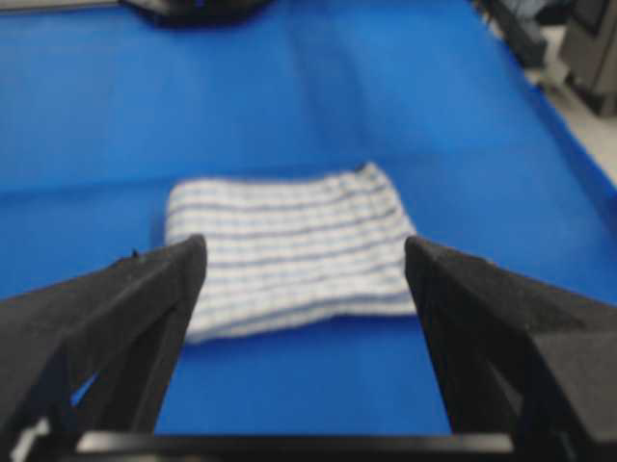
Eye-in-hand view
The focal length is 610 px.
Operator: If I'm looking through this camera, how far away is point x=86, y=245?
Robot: 44.6 cm
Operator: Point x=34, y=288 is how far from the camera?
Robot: 41.7 cm
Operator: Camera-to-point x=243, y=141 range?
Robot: 53.7 cm
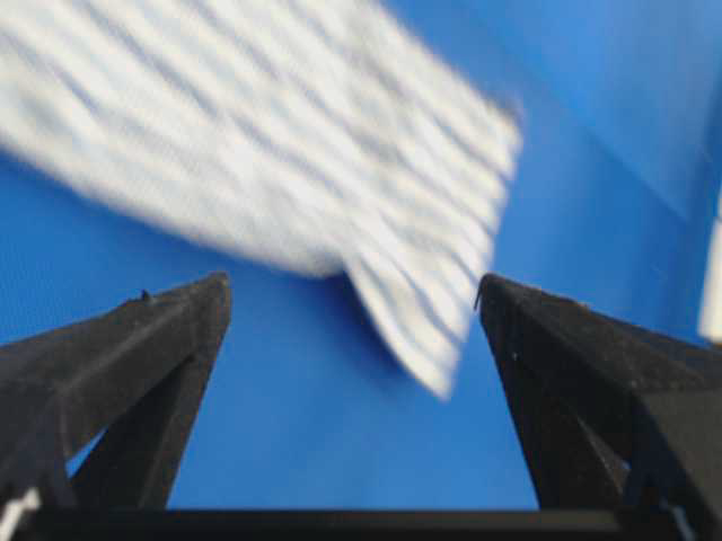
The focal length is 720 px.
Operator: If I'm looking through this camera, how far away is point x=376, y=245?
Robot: 27.0 cm
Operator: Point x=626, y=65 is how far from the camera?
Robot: 38.7 cm
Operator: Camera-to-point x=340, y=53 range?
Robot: 27.1 cm
